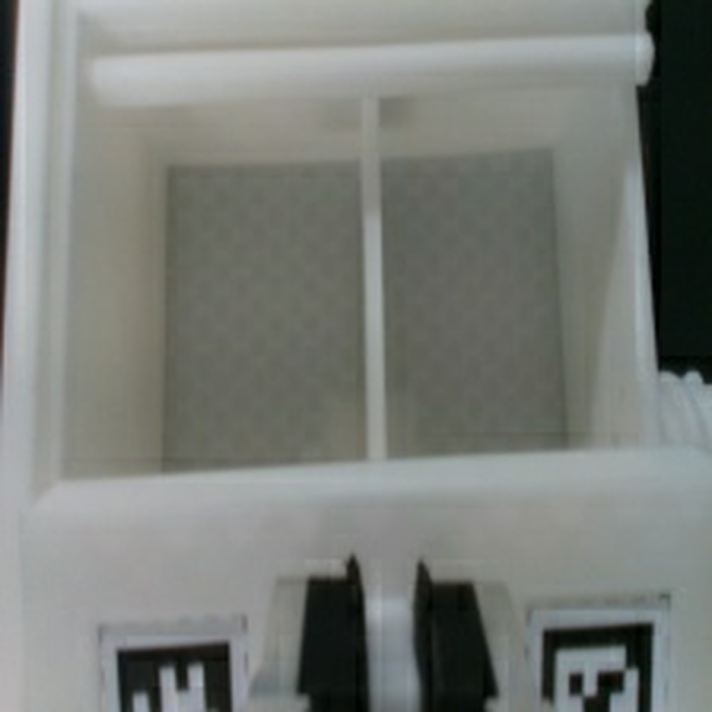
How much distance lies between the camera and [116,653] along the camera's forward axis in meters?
0.078

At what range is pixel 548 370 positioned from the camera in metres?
0.157

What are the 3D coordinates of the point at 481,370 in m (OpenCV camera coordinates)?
(0.037, 0.003, 0.156)

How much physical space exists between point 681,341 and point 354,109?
0.112m

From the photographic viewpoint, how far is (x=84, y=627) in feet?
0.254

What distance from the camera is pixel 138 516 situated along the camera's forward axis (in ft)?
0.250

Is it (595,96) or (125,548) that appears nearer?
(125,548)

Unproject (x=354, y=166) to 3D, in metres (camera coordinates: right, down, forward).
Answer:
(-0.002, -0.033, 0.162)

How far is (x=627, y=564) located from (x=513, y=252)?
89 millimetres

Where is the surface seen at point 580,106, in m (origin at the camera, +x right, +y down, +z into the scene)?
(0.061, -0.038, 0.141)

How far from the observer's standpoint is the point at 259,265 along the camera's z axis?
0.159 metres

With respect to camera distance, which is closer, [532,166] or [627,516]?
[627,516]

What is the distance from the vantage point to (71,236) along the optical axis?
11.2cm

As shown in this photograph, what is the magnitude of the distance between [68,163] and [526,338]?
4.99 inches

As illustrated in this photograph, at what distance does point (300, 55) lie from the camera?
0.113 m

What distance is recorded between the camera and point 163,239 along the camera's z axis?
0.520 ft

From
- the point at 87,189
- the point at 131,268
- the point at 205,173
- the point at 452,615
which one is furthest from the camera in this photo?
the point at 205,173

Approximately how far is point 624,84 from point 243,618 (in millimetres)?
104

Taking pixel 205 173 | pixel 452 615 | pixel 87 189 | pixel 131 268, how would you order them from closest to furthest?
pixel 452 615, pixel 87 189, pixel 131 268, pixel 205 173

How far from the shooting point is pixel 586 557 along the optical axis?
78mm

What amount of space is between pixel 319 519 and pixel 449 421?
85mm

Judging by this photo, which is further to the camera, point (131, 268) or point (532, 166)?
point (532, 166)

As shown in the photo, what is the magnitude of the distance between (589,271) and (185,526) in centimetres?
11.0
